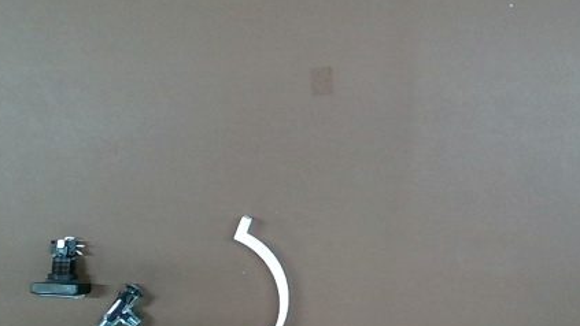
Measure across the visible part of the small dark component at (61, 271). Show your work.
Physical span ≈ 6.2 cm
Edge pixels: (61, 239), (61, 296)
Span in pixels = 296 − 239 = 57 px
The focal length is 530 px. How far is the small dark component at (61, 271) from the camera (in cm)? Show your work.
Distance from the camera = focal length × physical span / span in pixels = 530 × 6.2 / 57 = 57.6 cm
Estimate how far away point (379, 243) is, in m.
0.580
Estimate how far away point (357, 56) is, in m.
0.564
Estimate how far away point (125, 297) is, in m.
0.578
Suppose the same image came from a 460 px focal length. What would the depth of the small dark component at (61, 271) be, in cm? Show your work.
Distance from the camera = focal length × physical span / span in pixels = 460 × 6.2 / 57 = 50.0 cm
